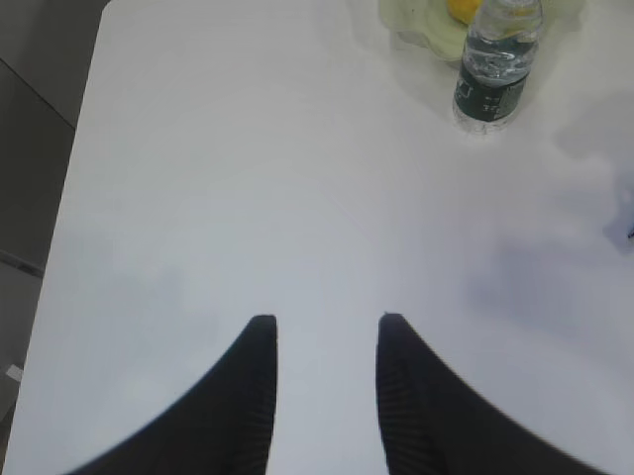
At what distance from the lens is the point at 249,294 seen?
45.8cm

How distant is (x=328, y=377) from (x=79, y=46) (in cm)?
113.9

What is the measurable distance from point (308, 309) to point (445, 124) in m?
0.23

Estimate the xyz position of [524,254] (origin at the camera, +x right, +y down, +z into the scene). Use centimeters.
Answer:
(18.4, 3.0, 43.8)

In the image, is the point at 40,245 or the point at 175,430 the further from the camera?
the point at 40,245

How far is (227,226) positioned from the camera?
490mm

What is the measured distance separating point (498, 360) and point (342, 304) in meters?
0.14

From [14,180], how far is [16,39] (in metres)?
0.30

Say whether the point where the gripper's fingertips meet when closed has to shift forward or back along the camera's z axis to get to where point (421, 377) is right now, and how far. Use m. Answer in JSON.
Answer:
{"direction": "back", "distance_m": 0.033}

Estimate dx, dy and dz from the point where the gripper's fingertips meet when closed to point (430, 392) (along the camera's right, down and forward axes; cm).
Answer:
(1.7, -0.3, -3.8)

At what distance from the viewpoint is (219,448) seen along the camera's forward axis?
0.219 feet

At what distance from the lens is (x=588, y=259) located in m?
0.43

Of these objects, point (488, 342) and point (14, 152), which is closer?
point (488, 342)

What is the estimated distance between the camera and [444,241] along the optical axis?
1.484 feet

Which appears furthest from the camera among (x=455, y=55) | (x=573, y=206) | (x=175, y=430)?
(x=455, y=55)

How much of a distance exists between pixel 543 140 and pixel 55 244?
1.652 feet

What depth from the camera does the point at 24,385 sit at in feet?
1.49

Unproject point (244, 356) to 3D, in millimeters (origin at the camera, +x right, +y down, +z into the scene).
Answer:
(-14, 26, 95)

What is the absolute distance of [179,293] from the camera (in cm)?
46.8

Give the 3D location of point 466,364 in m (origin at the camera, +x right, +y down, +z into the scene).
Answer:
(0.123, 0.120, 0.408)

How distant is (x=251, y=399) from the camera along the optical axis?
0.275 ft

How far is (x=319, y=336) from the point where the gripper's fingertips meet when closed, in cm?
32.1

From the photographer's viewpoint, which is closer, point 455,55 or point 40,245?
point 455,55

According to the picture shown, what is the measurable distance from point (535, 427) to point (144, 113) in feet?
1.64

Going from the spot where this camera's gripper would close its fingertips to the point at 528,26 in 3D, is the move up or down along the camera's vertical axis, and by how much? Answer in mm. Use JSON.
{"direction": "up", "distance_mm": 183}

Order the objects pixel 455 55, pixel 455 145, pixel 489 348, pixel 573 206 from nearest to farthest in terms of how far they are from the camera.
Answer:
pixel 489 348 → pixel 573 206 → pixel 455 145 → pixel 455 55

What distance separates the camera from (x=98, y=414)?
43.4 cm
